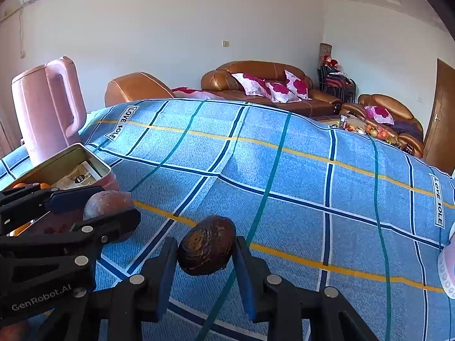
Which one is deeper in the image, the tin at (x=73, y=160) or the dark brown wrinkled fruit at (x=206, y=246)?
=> The tin
